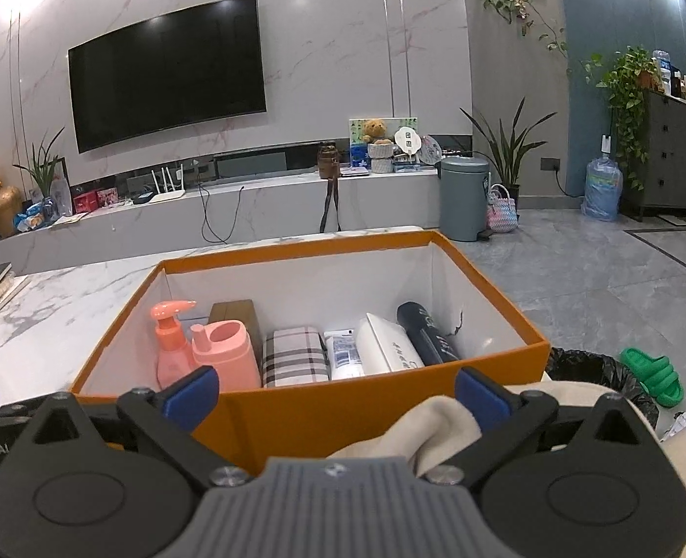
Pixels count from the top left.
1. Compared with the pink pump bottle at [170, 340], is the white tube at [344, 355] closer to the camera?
No.
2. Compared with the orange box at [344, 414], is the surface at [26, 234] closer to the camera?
No.
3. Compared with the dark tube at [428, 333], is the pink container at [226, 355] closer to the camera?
Yes.
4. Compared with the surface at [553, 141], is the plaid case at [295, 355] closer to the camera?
Yes.
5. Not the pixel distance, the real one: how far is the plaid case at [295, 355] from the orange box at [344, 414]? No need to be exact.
~0.17 m.
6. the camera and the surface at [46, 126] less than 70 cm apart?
No.
